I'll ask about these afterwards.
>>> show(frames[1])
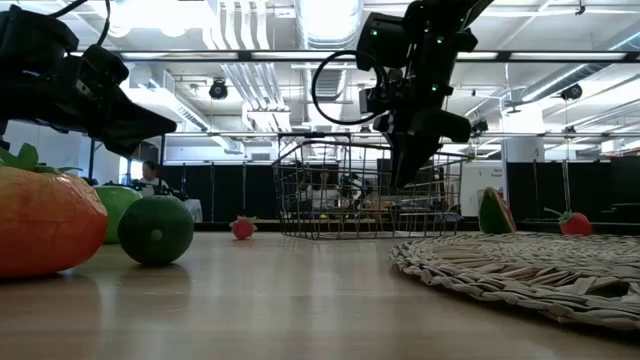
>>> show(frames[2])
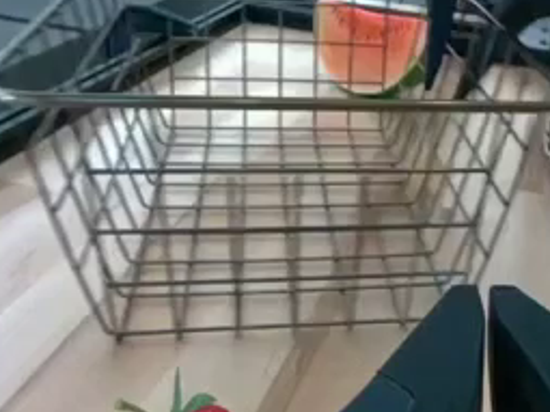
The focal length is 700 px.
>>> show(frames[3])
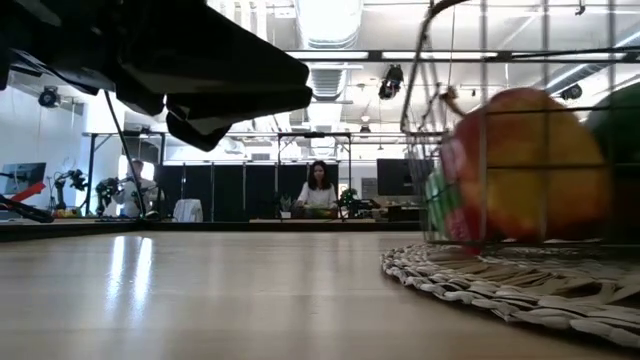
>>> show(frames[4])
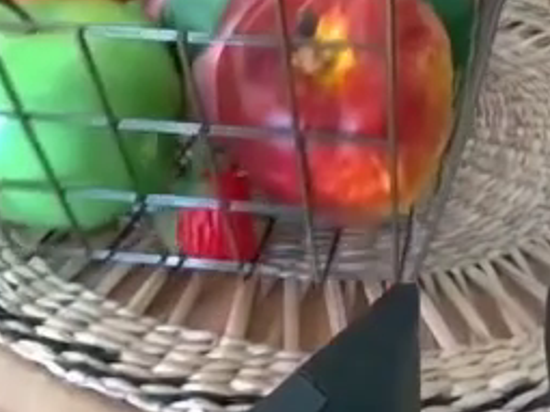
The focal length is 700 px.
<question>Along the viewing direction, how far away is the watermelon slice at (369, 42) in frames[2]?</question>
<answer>approximately 478 mm</answer>
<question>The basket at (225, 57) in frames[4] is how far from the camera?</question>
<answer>approximately 210 mm</answer>
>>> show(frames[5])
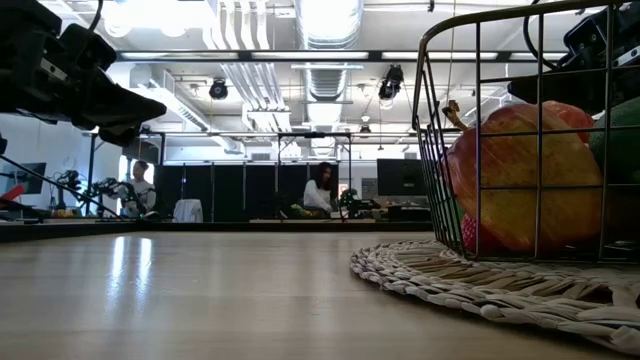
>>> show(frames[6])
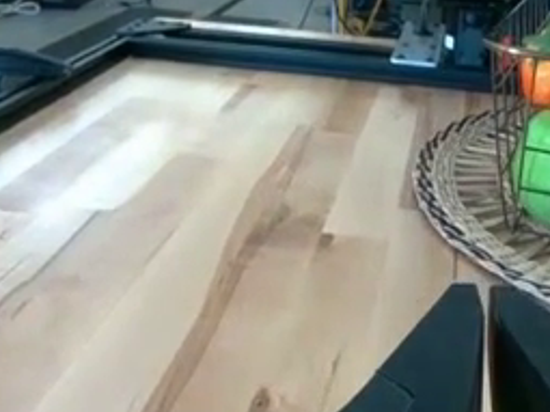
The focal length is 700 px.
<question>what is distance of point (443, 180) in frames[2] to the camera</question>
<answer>approximately 392 mm</answer>
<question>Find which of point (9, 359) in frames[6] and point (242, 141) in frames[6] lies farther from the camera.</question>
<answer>point (242, 141) in frames[6]</answer>
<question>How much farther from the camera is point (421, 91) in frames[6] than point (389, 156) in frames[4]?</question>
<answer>289 mm</answer>
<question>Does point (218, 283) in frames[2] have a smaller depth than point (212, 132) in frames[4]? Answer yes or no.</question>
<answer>no</answer>
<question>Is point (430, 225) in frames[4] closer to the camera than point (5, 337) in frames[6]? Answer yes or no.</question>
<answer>yes</answer>
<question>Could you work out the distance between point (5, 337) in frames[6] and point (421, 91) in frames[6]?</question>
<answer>approximately 311 mm</answer>
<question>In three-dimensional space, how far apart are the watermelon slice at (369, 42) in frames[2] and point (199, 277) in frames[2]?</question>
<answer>approximately 233 mm</answer>
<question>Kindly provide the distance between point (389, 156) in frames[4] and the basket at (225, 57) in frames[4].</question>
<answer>approximately 56 mm</answer>
